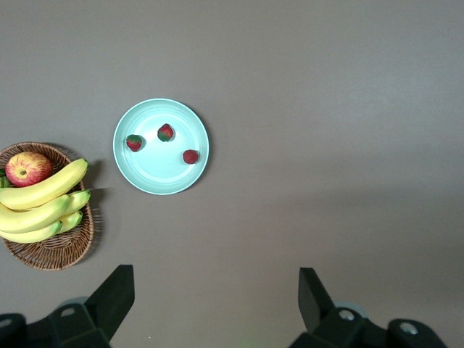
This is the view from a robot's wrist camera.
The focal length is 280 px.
Input: I'm curious how wide the plate near <156, 170> is.
A. 197 mm
B. 70 mm
C. 140 mm
D. 99 mm
Output: A
Input: So how far away from us is the plate near <156, 170> in this picture?
A. 256 mm
B. 392 mm
C. 601 mm
Output: C
Input: Find the distance between the wicker basket and the camera.
A. 342 mm
B. 1121 mm
C. 619 mm
Output: C
Input: Give me the range from the camera to the apple.
A. 1036 mm
B. 534 mm
Output: B
Input: How far is the yellow banana near <40, 235> from me, looking through this camera?
A. 538 mm
B. 799 mm
C. 1185 mm
D. 1757 mm
Output: A
